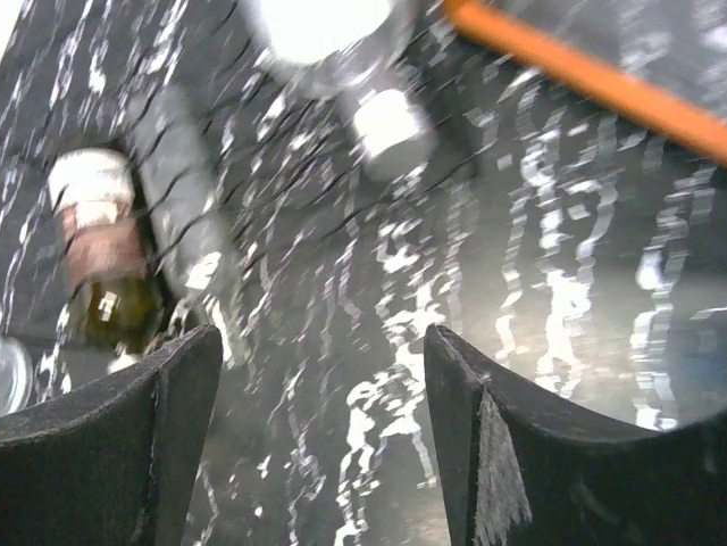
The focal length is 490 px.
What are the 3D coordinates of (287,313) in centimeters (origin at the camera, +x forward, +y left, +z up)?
(41.9, 6.5, -3.4)

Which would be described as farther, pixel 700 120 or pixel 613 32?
pixel 613 32

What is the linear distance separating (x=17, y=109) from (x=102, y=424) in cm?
67.3

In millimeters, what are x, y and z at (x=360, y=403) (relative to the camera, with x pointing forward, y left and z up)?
(383, 3, -101)

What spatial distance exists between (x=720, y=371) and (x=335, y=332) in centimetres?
26.7

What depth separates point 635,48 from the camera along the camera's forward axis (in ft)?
1.289

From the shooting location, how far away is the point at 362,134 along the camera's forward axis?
251 mm

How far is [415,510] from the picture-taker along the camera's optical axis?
0.354m

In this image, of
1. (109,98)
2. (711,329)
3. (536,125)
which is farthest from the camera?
(109,98)

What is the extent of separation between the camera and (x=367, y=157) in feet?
0.816

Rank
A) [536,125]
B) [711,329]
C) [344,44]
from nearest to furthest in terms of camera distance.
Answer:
1. [344,44]
2. [711,329]
3. [536,125]

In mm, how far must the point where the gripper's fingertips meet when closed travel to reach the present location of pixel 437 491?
255

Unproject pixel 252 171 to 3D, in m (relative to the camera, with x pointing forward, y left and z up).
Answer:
(0.464, 0.105, 0.096)

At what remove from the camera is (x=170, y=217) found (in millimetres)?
394

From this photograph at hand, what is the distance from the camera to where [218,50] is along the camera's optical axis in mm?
513

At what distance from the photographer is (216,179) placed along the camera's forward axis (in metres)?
0.472

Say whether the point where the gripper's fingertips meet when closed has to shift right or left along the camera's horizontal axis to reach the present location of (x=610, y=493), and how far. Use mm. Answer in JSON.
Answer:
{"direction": "right", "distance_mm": 40}

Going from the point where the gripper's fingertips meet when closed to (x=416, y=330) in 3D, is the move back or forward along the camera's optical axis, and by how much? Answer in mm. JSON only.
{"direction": "forward", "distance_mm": 237}

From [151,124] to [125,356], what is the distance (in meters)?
0.200

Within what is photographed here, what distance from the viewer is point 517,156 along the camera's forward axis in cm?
39.8

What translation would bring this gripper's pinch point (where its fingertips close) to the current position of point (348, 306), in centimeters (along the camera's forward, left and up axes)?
(25.7, 0.0, -0.8)

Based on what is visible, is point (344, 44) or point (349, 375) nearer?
point (344, 44)

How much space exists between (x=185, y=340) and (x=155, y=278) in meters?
0.327

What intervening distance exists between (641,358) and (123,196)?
431 mm

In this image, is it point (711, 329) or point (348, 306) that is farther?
point (348, 306)

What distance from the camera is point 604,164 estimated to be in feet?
1.239

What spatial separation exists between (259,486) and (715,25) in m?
0.499
